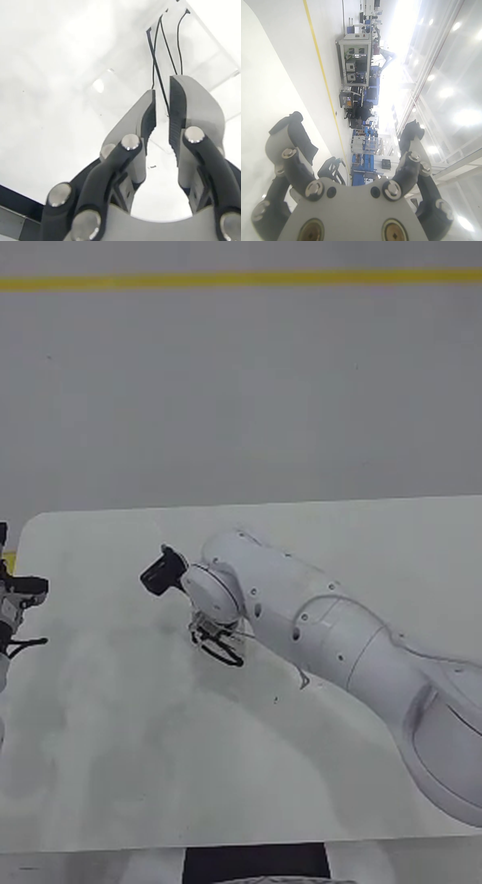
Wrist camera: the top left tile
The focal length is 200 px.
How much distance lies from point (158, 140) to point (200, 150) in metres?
0.14

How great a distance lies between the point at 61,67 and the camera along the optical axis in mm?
185

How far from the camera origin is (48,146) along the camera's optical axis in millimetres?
267

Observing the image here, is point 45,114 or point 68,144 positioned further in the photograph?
point 68,144

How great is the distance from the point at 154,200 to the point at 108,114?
0.555ft

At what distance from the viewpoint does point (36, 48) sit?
178 millimetres

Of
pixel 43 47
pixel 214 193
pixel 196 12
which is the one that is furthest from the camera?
pixel 43 47

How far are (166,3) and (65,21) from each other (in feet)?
0.27

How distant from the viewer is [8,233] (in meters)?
0.68

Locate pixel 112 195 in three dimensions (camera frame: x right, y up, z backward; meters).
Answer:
(-0.001, -0.026, -0.078)

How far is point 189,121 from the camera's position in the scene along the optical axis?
9.1 cm

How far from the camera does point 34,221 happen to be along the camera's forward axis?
30.54 inches

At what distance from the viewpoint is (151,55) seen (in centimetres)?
15.7

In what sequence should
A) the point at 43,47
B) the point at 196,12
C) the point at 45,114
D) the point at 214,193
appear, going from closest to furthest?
the point at 214,193
the point at 196,12
the point at 43,47
the point at 45,114

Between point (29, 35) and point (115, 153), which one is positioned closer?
point (115, 153)

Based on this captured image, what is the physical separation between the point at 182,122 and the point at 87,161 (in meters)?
0.20

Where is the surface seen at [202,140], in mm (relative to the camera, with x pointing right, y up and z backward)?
(36, -8, -82)

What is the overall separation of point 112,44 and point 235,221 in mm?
144

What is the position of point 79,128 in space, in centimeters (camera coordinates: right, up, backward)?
(-4.1, -0.7, -23.6)

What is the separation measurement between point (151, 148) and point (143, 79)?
93 mm

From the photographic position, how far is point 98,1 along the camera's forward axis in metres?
0.14

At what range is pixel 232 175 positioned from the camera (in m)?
0.07

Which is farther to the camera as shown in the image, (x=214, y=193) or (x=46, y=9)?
(x=46, y=9)
